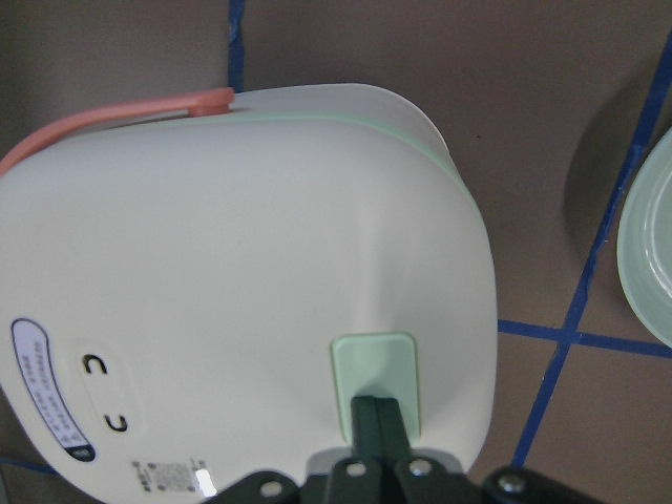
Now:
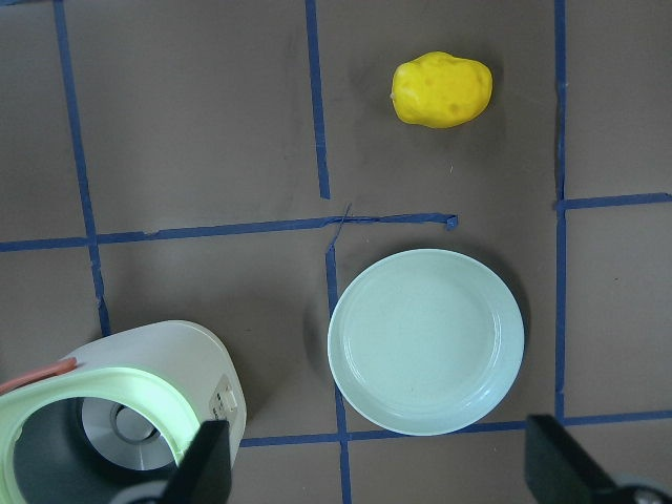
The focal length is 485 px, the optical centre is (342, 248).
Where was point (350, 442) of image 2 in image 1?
[574, 346]
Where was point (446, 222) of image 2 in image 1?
out of view
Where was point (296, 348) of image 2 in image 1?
[551, 185]
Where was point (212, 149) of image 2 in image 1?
out of view
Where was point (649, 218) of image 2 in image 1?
out of view
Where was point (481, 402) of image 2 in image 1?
out of view
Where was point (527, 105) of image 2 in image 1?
out of view
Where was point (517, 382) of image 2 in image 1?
out of view
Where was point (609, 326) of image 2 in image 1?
out of view
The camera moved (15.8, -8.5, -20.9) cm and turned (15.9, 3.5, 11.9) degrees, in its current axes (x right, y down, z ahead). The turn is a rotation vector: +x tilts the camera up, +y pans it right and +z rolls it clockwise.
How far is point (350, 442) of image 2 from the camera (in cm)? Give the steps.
Match in image 1: (574, 346)
Lens distortion: small
Corrected for the turn = (574, 346) rotated by (-15.9, -3.5, -11.9) degrees = (587, 440)
Parallax in x = 587 - 350 = 237 px
Pixels from centre = 587 - 342 = 245 px
Depth = (focal length * move right - pixels from centre * move ahead) / parallax = (485 * 15.8 - 245 * (-20.9)) / 237 = (7663 - (-5120.5)) / 237 = 12783.5 / 237 = 53.9 cm
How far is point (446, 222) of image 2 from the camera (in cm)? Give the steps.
Match in image 1: out of view, so can't triangulate
Depth by eye ~ 49.4 cm
